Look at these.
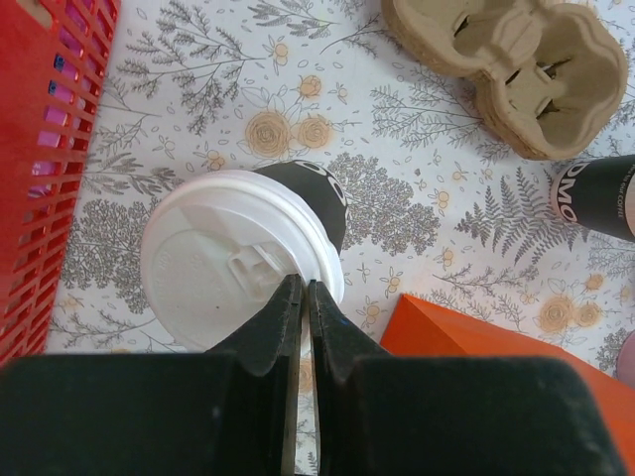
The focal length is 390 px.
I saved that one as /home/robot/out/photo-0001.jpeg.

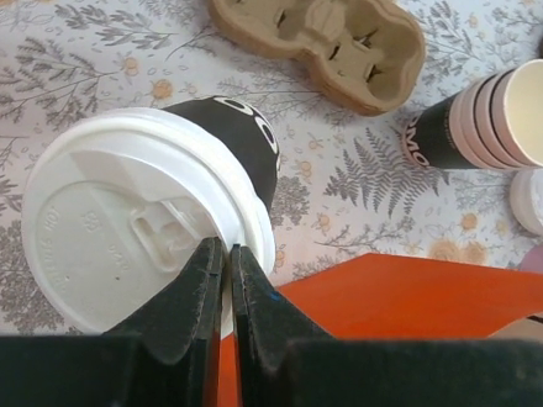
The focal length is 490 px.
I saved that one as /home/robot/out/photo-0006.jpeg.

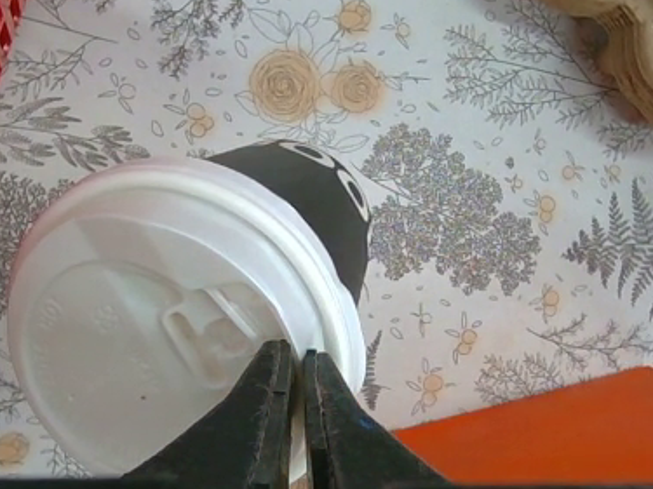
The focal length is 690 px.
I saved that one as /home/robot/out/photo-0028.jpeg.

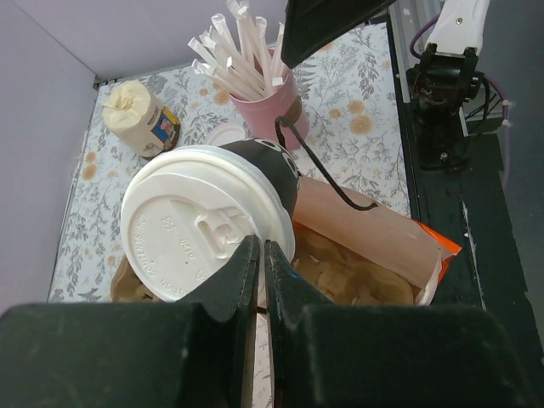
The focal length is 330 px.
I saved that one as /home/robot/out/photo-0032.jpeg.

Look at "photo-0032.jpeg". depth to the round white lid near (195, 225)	6 in
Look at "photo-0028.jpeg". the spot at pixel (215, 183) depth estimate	6 in
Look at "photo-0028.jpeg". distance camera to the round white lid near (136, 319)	6 in
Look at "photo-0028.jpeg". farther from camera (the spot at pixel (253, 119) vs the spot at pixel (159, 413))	the spot at pixel (253, 119)
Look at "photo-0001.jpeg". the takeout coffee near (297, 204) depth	6 in
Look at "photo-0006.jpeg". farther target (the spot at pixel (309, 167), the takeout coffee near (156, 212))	the spot at pixel (309, 167)
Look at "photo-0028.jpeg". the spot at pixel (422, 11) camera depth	16 in
